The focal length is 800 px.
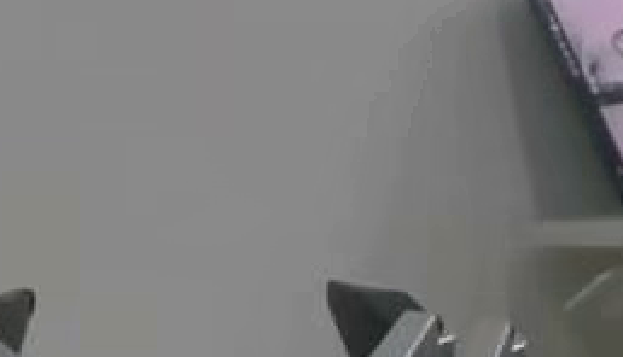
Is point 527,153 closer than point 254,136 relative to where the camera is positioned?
No

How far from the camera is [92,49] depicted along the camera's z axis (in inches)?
24.92

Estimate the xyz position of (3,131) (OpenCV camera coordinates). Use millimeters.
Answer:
(-244, -37, 601)

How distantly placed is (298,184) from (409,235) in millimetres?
109

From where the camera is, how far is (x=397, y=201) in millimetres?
719

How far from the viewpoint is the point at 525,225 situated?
0.76 metres

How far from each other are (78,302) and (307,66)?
279 mm

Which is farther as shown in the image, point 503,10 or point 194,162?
point 503,10

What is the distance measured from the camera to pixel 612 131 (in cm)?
70.3

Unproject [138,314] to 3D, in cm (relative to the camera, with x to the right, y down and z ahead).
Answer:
(-14.0, 11.0, 63.7)

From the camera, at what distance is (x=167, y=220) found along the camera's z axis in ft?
2.13

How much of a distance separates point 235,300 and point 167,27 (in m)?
0.23

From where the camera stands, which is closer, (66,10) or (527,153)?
(66,10)

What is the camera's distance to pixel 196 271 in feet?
2.15

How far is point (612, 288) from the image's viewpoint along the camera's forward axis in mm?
690

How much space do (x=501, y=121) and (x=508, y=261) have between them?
125 mm

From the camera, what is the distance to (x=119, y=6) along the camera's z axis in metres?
0.64

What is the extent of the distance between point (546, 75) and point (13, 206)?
495 millimetres

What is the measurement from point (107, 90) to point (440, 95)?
298mm

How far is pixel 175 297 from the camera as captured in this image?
0.65 meters

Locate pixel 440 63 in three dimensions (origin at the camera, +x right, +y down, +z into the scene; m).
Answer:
(0.112, -0.104, 0.742)
